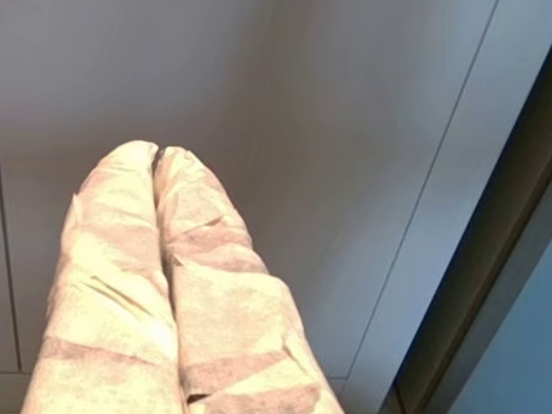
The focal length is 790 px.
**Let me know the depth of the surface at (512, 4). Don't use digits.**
Seventy-seven centimetres

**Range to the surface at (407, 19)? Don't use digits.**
Seventy-six centimetres

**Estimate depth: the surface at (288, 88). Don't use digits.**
Seventy-nine centimetres

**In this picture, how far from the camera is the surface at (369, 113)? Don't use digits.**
Eighty-three centimetres

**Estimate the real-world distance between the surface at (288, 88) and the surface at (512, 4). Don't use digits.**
Twenty centimetres

